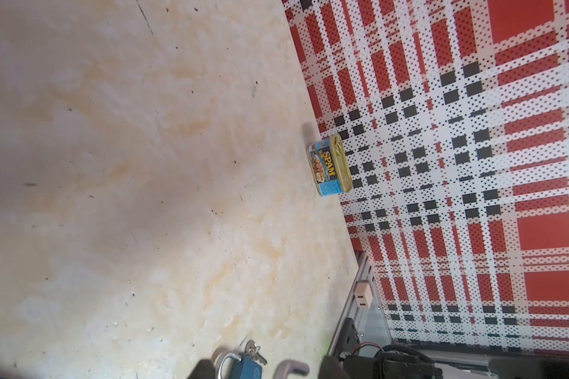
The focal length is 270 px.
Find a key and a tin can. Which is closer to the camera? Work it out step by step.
Key: at (251, 348), depth ≈ 30.5 cm
Tin can: at (327, 152), depth ≈ 47.9 cm
Comparison: 30.5 < 47.9
Closer: key
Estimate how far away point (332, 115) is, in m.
0.61
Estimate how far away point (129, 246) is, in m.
0.21
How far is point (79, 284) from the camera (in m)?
0.18
